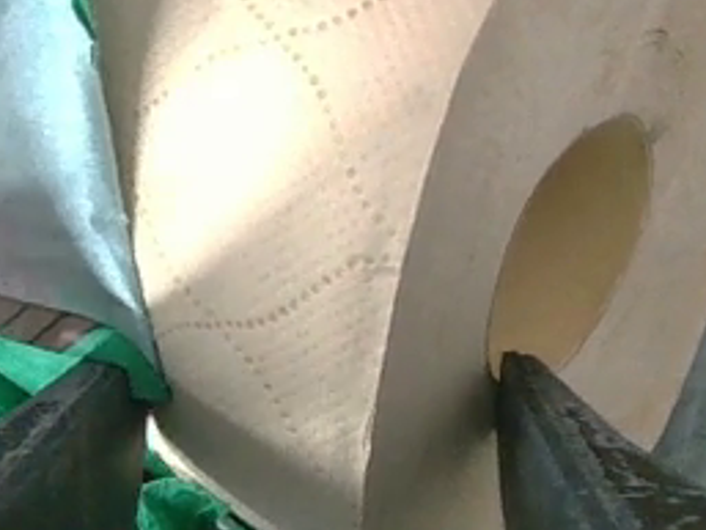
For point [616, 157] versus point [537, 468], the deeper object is point [616, 157].
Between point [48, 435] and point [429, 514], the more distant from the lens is point [429, 514].
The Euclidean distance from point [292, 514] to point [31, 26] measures 2.6 inches.
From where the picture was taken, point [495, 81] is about 4.5 inches away.
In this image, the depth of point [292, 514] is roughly 5.1 inches.
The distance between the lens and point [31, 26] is 4.9 inches.
